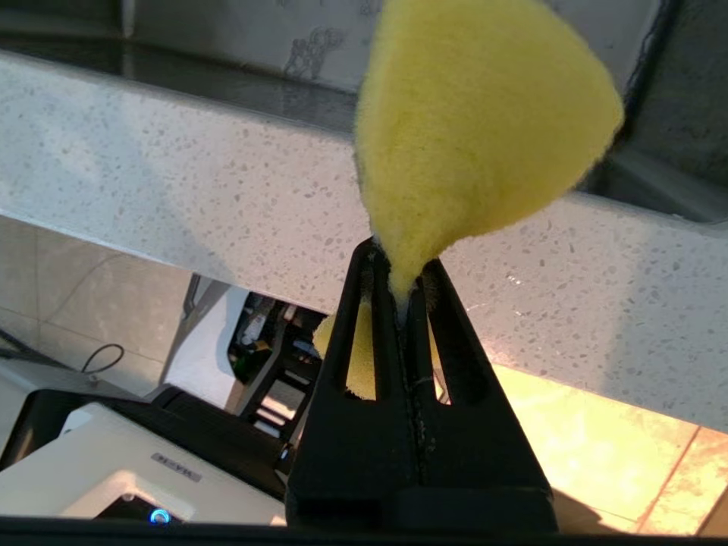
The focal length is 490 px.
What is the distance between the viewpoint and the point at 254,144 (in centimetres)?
27.0

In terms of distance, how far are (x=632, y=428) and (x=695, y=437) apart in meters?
0.14

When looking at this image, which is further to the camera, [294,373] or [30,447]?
[294,373]

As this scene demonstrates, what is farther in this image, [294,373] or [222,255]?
[294,373]

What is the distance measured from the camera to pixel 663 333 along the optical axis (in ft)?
0.85

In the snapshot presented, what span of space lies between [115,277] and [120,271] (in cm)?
2.9

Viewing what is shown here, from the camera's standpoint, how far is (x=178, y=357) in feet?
3.70

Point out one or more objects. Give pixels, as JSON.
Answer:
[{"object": "sponge", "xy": [475, 121]}]

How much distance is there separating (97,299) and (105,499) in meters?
1.21

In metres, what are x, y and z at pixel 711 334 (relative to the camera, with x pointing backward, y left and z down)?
(-0.256, -0.179, 0.031)

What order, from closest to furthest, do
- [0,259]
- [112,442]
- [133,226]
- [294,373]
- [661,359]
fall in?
[661,359] < [133,226] < [112,442] < [294,373] < [0,259]

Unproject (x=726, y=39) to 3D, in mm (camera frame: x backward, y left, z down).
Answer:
(-300, -218, -141)

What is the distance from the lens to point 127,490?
0.35 meters

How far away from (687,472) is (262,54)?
135.6cm

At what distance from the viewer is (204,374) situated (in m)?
1.12

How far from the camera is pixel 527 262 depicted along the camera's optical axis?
0.860 ft

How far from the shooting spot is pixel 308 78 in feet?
1.52

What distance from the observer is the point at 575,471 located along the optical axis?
1.26 meters
